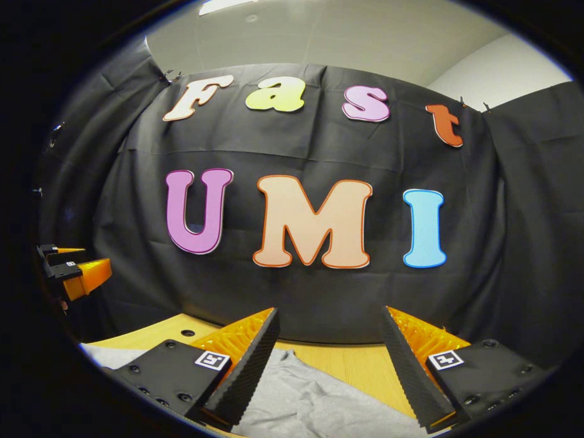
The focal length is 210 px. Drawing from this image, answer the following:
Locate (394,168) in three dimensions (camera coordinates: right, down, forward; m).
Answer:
(0.364, -0.217, 0.647)

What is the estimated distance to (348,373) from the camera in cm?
40.2

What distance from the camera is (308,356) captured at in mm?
517

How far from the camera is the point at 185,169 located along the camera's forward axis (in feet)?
2.069

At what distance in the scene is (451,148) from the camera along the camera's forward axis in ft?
2.100

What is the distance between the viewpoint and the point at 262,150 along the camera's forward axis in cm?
65.5

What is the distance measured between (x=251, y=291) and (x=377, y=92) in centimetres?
108.7

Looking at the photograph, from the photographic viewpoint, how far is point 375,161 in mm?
655

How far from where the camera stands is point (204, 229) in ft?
2.065

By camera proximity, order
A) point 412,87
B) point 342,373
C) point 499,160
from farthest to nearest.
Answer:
point 412,87 → point 499,160 → point 342,373

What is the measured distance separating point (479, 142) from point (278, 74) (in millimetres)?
1068

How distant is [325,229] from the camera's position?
0.624m

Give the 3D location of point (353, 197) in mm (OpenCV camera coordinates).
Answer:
(201, -81, 634)

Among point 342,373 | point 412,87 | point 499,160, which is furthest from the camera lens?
point 412,87

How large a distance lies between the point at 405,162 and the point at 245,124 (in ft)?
2.053

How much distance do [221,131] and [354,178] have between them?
524mm

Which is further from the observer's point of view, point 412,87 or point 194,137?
point 412,87

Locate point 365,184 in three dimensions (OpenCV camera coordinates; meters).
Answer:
(0.245, -0.133, 0.638)

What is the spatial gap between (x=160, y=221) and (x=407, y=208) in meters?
0.902

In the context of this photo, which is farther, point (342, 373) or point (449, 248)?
point (449, 248)

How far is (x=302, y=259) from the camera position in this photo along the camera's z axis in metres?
0.618

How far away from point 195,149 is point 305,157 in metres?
0.408
